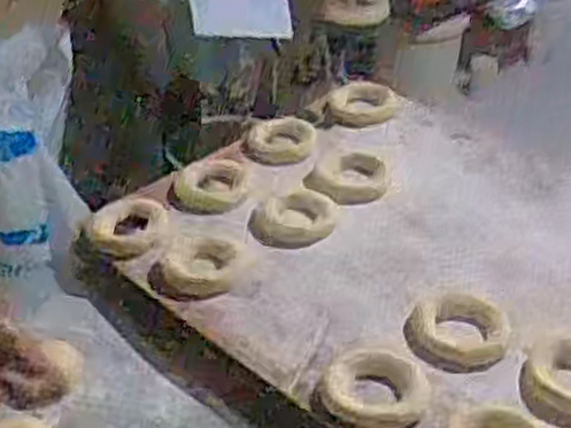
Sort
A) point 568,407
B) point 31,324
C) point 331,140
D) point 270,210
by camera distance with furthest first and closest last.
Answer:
1. point 331,140
2. point 270,210
3. point 31,324
4. point 568,407

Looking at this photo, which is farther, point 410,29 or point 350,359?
point 410,29

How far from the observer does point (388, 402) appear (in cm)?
64.0

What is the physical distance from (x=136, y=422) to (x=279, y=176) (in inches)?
11.96

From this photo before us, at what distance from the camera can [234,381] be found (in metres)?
0.660

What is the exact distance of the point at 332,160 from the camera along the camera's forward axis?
884 millimetres

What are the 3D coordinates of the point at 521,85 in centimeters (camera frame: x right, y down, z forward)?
(27.1, -14.8, 99.2)

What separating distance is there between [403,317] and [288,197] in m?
0.174

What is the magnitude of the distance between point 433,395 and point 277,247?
0.688 ft

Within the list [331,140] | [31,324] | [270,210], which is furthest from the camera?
[331,140]

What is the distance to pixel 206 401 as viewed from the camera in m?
0.667

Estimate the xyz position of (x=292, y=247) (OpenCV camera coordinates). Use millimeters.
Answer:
(6, 30, 787)

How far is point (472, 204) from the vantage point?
2.748ft

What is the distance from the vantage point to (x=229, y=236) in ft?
2.571

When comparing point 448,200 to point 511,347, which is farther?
point 448,200

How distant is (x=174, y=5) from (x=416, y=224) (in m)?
0.300

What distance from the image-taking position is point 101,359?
2.308 ft

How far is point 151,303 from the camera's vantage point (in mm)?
717

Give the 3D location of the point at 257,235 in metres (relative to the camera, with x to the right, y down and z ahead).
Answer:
(-0.025, 0.020, 0.790)

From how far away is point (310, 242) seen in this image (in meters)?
0.792

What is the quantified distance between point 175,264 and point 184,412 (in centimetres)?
13.8

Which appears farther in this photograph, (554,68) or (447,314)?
(554,68)

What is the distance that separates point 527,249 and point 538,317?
83mm
